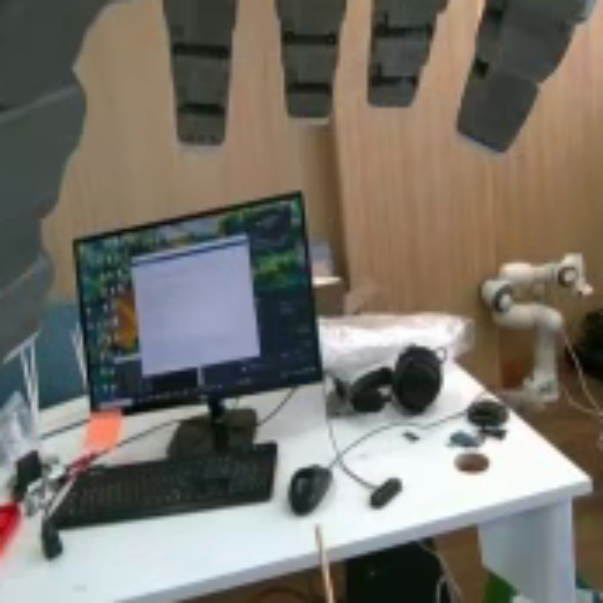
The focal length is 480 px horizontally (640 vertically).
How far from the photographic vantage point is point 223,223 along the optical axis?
106.1cm

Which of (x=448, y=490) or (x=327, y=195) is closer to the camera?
(x=448, y=490)

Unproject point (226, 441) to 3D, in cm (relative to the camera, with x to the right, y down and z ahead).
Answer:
(-16.6, 23.4, 106.3)

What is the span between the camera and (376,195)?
2.604 metres

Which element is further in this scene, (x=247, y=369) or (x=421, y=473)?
(x=247, y=369)

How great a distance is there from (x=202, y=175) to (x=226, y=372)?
1.850 metres

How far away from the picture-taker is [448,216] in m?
2.686

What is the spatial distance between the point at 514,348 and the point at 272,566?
2536 mm

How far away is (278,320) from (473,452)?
44.0 cm

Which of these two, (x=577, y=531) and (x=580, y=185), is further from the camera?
(x=580, y=185)

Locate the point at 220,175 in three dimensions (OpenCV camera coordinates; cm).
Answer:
(-47.8, -55.9, 274.9)

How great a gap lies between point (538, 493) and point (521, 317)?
6.367ft

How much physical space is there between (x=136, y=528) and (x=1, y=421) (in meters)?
0.465

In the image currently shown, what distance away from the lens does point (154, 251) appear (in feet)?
3.516

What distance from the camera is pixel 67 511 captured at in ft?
3.033

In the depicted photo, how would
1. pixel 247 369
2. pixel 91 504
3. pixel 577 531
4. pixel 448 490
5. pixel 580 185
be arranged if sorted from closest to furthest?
1. pixel 448 490
2. pixel 91 504
3. pixel 247 369
4. pixel 577 531
5. pixel 580 185

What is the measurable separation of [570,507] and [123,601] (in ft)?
2.375

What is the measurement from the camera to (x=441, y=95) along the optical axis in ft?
8.495

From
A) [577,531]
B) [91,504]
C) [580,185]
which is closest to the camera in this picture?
[91,504]

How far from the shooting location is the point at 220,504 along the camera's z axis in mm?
883

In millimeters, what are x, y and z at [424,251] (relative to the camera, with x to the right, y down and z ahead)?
(688, -215, 2683)

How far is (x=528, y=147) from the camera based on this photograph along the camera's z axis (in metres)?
2.801

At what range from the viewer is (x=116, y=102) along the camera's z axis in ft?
8.703
